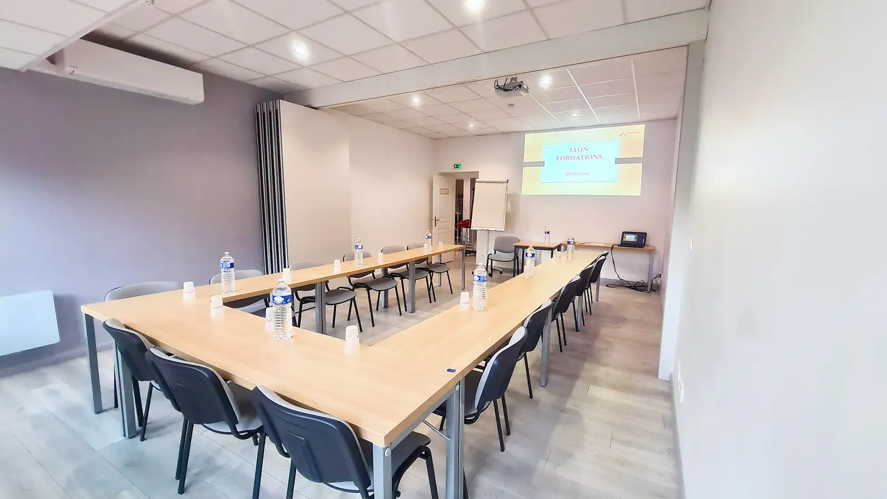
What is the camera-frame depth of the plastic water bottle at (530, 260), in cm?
360.5
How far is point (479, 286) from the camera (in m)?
2.422
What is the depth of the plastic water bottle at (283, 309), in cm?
190.8
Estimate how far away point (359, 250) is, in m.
4.168
